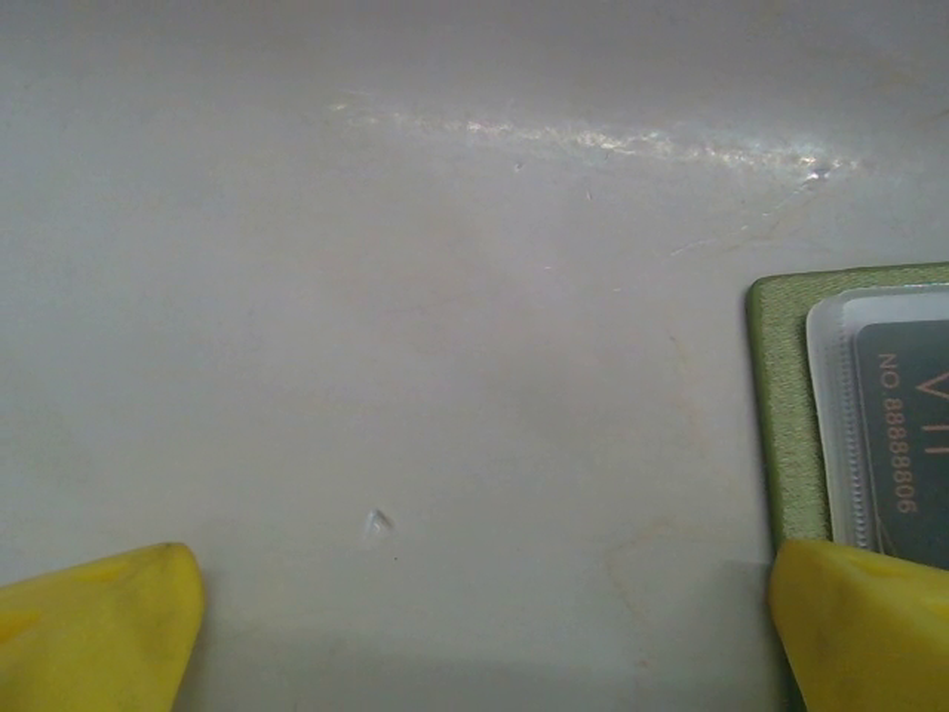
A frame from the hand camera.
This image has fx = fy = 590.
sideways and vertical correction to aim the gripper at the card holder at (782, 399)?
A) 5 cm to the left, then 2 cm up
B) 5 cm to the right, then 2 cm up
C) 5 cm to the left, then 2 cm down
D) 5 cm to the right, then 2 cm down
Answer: B
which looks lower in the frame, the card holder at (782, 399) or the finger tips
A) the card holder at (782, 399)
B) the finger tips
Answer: B
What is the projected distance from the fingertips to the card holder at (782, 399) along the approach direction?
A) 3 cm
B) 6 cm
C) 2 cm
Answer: C
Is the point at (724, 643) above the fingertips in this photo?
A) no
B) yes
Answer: A
